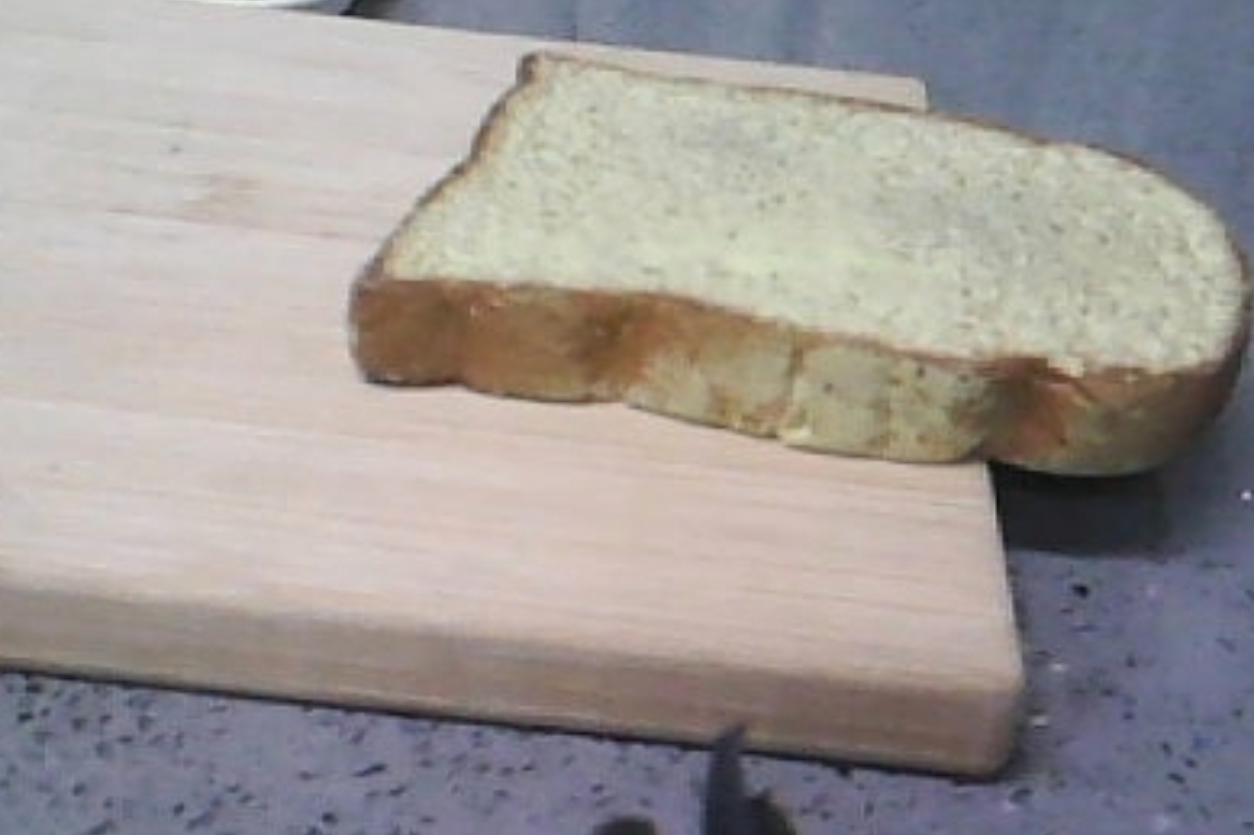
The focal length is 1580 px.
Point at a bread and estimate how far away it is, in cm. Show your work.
Pixel: (807, 265)
Edges: (421, 197), (1250, 325)
Size in the image = √((1250 - 421)² + (325 - 197)²) = 839 px
Physical size ≈ 13.9 cm
Distance = focal length · physical size / size in the image = 1580 · 13.9 / 839 = 26.2 cm
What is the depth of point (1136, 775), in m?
0.214
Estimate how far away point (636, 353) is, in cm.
24.7
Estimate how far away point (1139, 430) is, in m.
0.243
